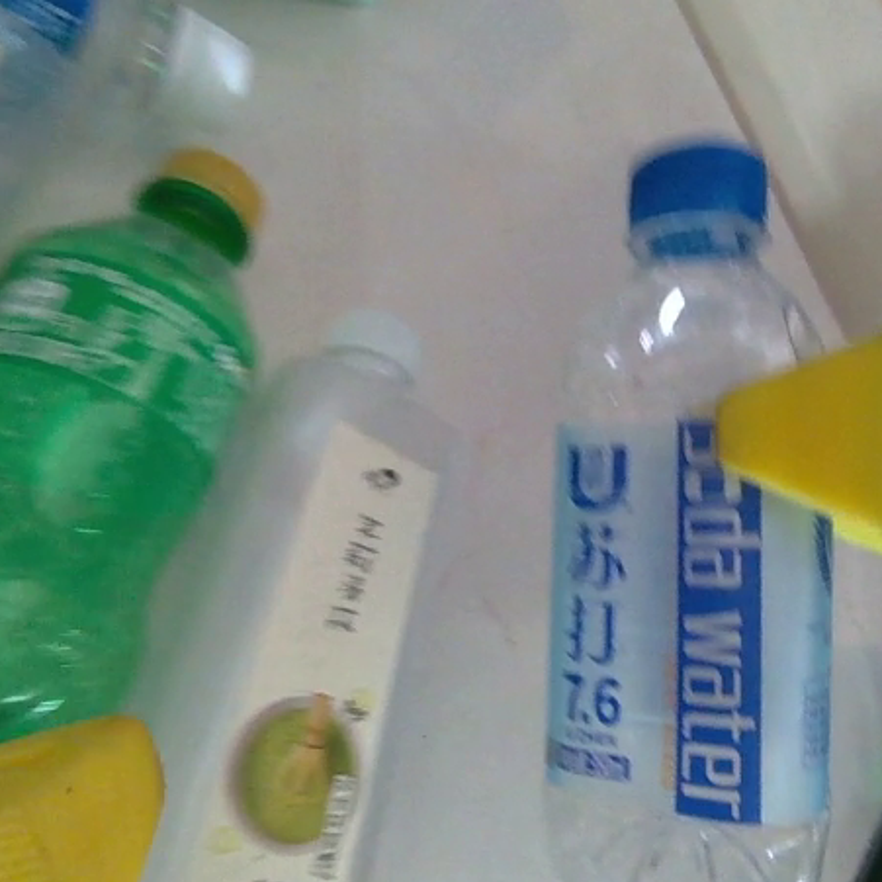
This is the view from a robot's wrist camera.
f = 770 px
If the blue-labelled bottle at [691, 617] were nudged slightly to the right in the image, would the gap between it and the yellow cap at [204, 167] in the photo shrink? no
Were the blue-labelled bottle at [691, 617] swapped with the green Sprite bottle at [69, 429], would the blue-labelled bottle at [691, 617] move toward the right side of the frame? no
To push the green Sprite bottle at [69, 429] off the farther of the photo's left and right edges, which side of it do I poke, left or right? left
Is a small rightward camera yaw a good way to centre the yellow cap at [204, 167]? no
